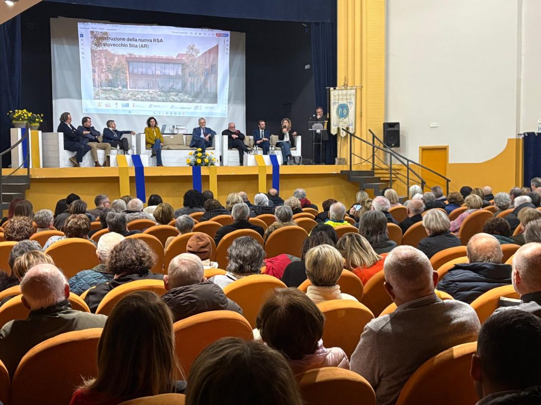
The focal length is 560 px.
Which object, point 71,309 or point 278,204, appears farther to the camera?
point 278,204

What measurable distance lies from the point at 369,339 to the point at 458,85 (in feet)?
35.3

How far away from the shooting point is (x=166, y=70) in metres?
13.1

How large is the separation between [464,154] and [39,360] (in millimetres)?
11017

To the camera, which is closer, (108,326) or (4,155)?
(108,326)

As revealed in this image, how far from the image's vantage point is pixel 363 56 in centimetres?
1209

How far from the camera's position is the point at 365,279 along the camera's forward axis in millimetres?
3320

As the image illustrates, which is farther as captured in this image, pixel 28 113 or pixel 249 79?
pixel 249 79

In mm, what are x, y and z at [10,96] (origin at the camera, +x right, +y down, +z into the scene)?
(-4892, -2001, 10438)

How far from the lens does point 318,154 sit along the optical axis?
12.7m

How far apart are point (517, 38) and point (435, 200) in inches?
207

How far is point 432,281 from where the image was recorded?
210cm

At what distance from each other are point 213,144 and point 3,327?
10.1 meters

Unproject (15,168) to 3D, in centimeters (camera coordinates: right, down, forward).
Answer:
(-448, -60, 977)

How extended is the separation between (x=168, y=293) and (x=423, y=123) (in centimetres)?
1059

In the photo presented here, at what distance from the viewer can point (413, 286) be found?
6.66 ft

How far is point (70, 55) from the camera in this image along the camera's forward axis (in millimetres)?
12688

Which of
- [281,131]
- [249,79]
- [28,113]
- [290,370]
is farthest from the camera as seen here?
[249,79]

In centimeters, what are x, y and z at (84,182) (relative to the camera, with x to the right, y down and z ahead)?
(-339, -37, 1014)

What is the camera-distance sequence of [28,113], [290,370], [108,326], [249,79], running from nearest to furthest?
1. [290,370]
2. [108,326]
3. [28,113]
4. [249,79]

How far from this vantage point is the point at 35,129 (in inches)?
406

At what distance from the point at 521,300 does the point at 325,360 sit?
93cm

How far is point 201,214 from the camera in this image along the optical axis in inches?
262
